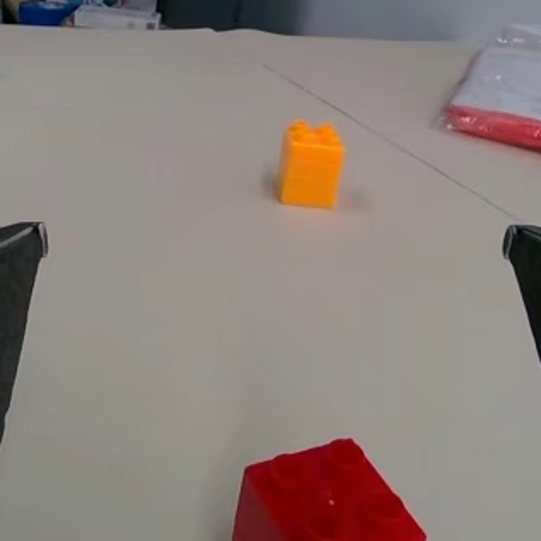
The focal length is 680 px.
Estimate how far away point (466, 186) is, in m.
0.44
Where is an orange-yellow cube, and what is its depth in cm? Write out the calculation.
Position in the image: (311, 162)
Endpoints: (305, 204), (316, 128)
Span in pixels = √((316 - 305)² + (204 - 128)²) = 77 px
Actual span ≈ 4.3 cm
Depth = focal length · actual span / span in pixels = 680 · 4.3 / 77 = 38.0 cm
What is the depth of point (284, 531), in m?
0.14
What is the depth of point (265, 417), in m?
0.22
